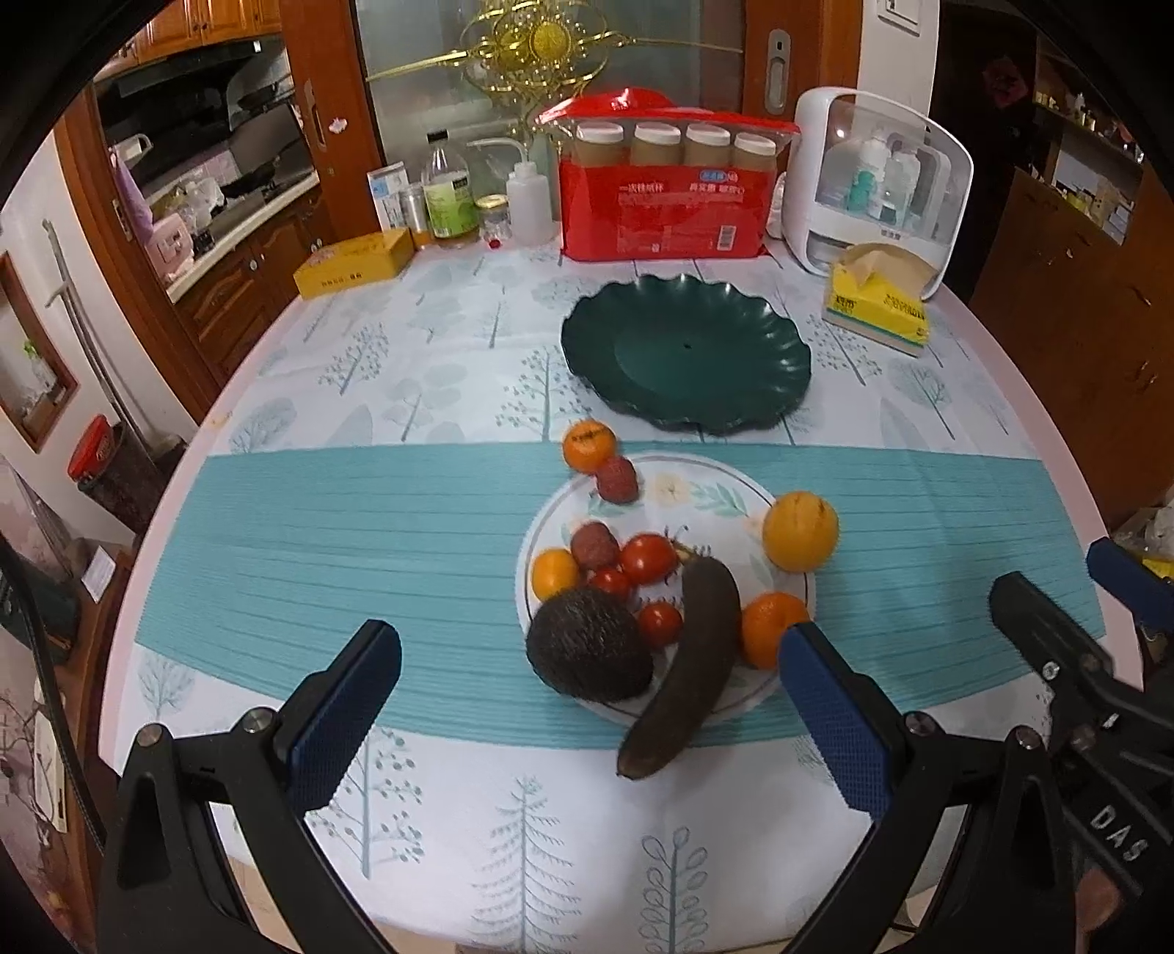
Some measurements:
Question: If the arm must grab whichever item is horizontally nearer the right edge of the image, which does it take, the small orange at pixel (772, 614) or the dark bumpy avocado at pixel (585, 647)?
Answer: the small orange

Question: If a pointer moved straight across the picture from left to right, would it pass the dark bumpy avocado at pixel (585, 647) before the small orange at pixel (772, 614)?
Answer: yes

